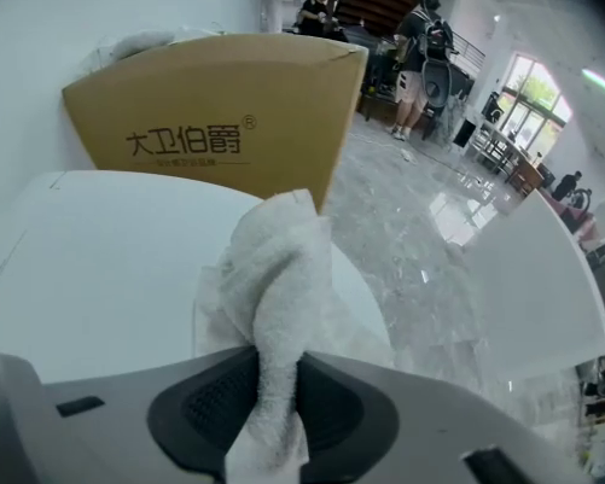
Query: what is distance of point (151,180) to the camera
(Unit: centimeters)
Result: 18.5 centimeters
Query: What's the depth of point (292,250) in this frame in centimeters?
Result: 11.2 centimeters
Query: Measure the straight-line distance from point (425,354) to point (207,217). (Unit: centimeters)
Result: 83.8 centimeters
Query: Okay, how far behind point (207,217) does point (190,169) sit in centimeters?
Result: 27.5 centimeters
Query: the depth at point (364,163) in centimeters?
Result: 134.4 centimeters
